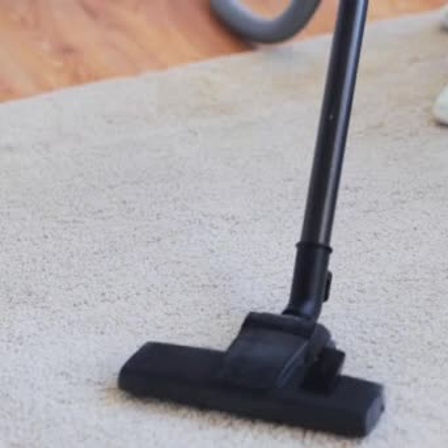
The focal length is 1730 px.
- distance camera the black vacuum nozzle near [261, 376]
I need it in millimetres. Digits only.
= 1875
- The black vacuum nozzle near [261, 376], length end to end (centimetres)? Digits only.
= 28.0
